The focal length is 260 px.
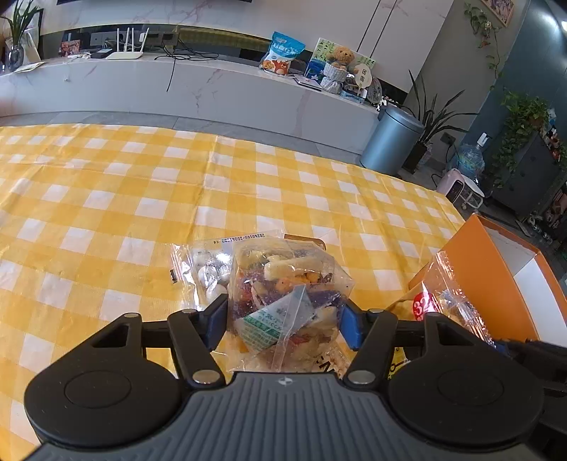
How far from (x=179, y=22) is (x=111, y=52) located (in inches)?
16.75

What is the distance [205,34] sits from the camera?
113.0 centimetres

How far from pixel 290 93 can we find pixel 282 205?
1188mm

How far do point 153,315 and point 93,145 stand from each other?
0.271 metres

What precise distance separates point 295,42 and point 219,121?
650 millimetres

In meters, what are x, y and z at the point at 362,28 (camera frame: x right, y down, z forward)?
(0.469, -1.261, 1.181)

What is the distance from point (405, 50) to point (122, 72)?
170.2 centimetres

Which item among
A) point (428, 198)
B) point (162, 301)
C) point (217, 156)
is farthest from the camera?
point (428, 198)

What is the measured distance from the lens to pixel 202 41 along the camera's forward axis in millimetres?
1161

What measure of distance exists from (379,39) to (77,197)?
5.801 ft

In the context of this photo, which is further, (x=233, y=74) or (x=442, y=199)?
(x=233, y=74)

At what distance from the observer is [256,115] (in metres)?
1.321

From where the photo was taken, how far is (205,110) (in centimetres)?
124.6

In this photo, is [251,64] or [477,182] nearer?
[251,64]

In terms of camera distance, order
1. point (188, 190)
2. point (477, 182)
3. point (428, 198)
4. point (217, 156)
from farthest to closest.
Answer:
point (477, 182) > point (428, 198) > point (217, 156) > point (188, 190)

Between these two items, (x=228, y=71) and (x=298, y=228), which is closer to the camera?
(x=298, y=228)

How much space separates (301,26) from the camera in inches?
45.92

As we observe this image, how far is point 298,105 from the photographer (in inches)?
51.41

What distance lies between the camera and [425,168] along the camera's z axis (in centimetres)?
193.1

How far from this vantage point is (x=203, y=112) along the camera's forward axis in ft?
4.119

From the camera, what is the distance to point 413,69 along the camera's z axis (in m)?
1.387

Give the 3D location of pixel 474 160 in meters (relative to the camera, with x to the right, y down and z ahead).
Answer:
(1.579, -0.641, 1.722)

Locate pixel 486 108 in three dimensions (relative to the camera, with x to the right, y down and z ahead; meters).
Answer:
(1.728, -1.105, 1.574)
